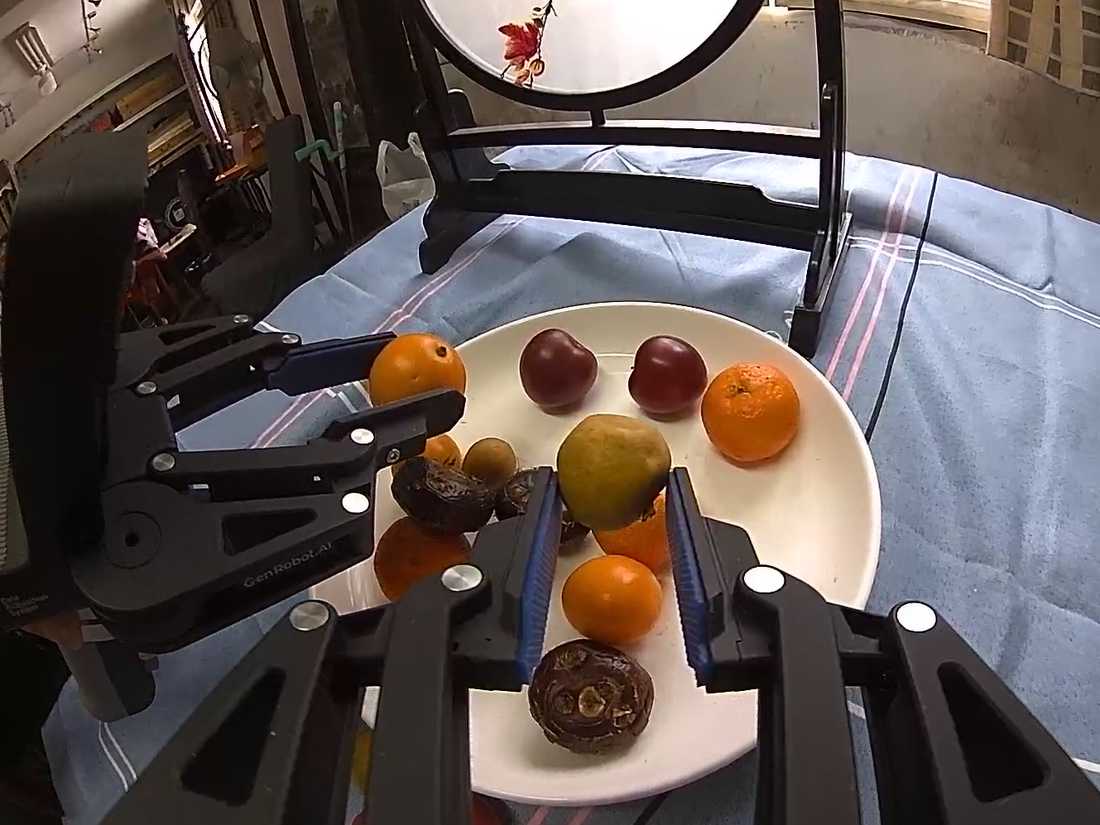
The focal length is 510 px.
**For the yellow-green fruit at x=612, y=461 and the white plate at x=810, y=513, which is farther from the camera?**
The white plate

**Can I get the width of the yellow-green fruit at x=612, y=461 (mm)? A rough figure will do.**
24 mm

**I'd like the distance from the camera to the orange at x=751, y=401. Give it in mm. A rough figure will do.**
215 mm

**What's the actual width across the orange at x=751, y=401 (mm)? A rough figure will do.**
44 mm

**What is the direct line distance between the yellow-green fruit at x=612, y=461 and the orange at x=751, y=401 (mm)? A rough figure will do.**
120 mm

